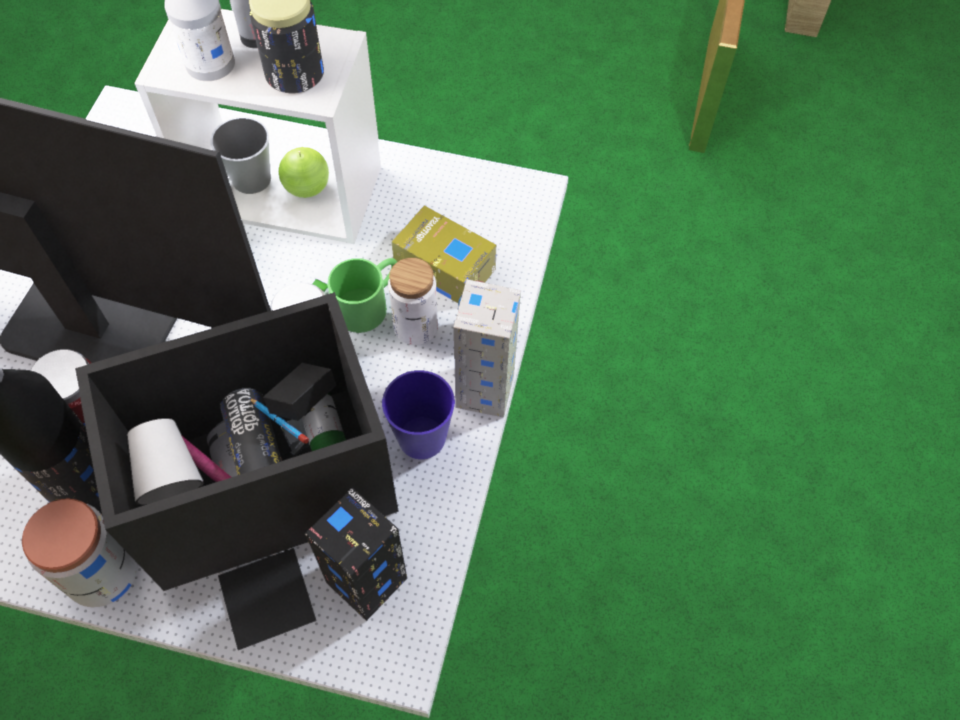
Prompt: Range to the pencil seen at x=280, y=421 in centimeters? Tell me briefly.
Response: The distance between the lens and the pencil seen at x=280, y=421 is 112.3 centimeters.

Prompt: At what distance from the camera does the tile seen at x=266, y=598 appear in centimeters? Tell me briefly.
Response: The tile seen at x=266, y=598 sits 118.3 centimeters from the camera.

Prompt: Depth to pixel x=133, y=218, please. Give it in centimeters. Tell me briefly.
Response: Along the camera's viewing axis, pixel x=133, y=218 is 109.9 centimeters out.

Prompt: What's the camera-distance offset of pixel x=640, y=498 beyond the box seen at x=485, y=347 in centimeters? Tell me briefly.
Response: With the box seen at x=485, y=347 set to zero depth, pixel x=640, y=498 sits at 102.2 centimeters.

